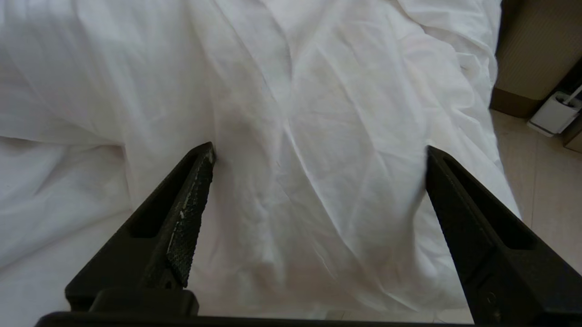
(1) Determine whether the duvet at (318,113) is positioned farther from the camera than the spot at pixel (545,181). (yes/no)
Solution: no
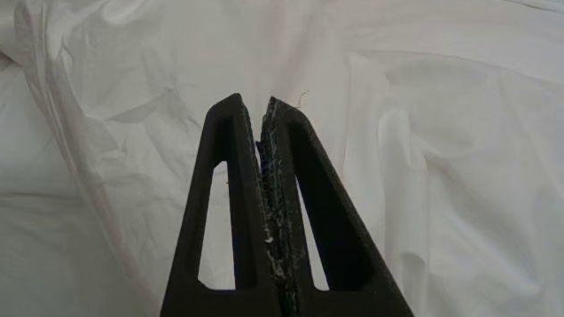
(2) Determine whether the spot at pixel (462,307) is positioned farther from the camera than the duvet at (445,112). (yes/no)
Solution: no
